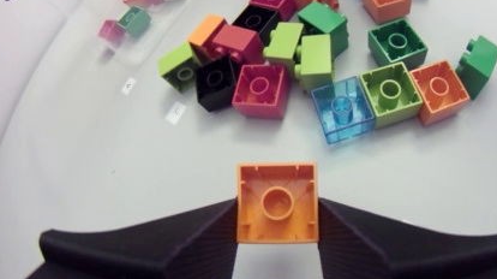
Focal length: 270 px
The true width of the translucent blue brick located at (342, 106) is 3.3 centimetres.
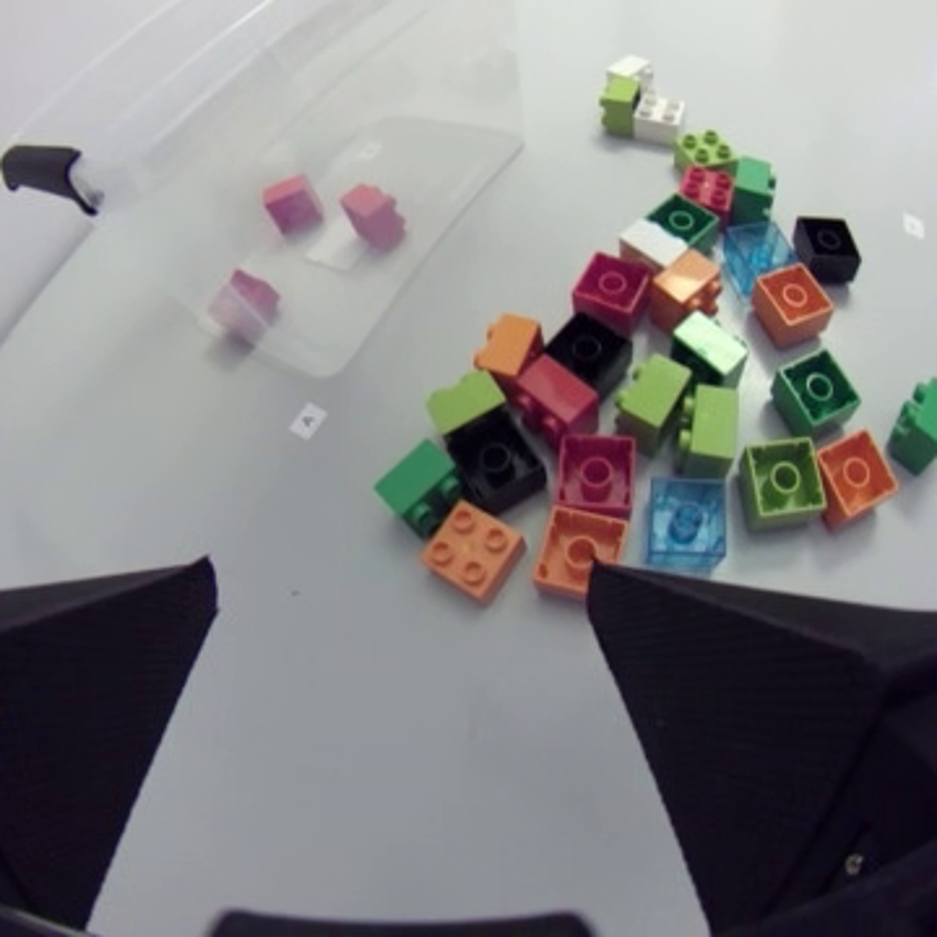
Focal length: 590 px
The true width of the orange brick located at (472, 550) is 3.3 centimetres.
